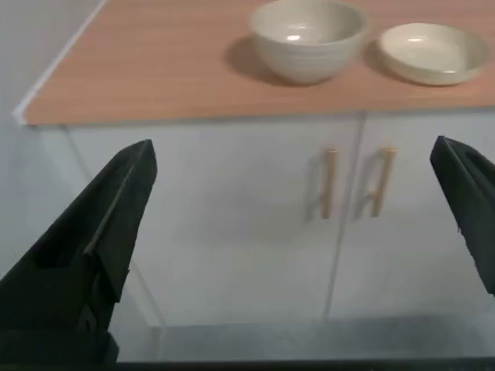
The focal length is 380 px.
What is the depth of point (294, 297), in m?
0.774
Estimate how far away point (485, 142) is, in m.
0.475
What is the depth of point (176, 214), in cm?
56.7
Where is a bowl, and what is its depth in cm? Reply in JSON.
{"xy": [309, 30], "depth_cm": 48.7}
